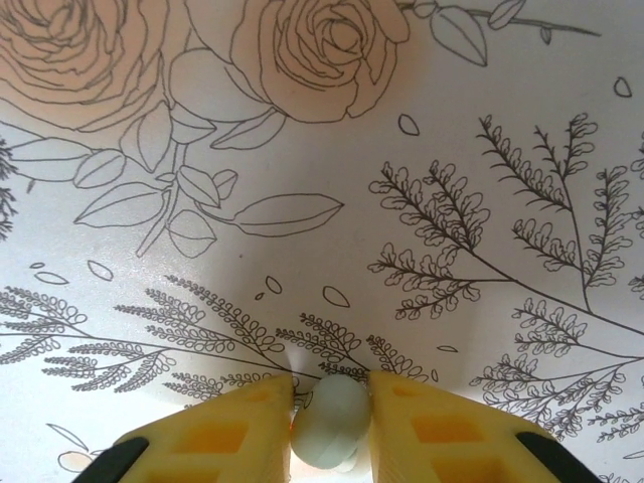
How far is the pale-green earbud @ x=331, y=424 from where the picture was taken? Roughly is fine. 0.08 m
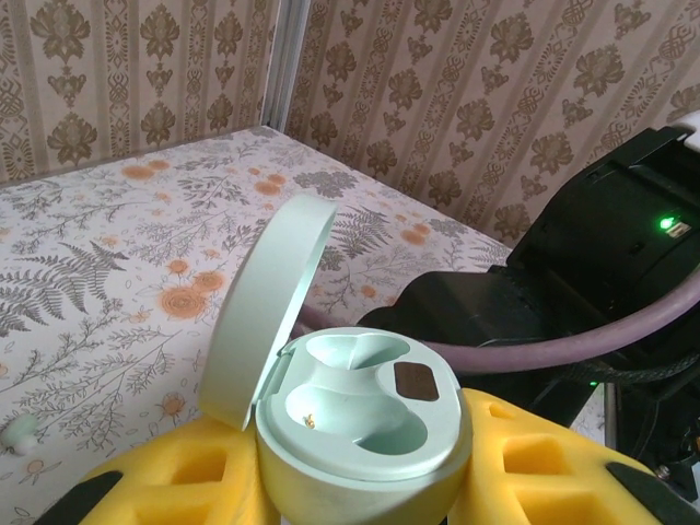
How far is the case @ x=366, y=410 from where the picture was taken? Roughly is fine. 0.08 m
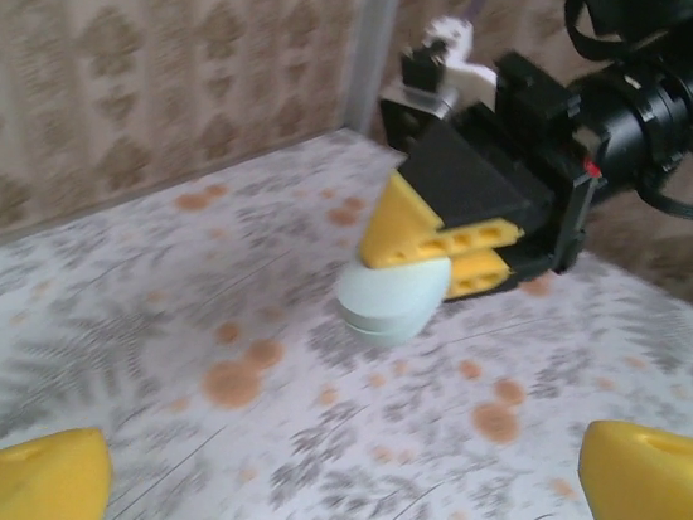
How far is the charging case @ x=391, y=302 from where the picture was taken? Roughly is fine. 0.20 m
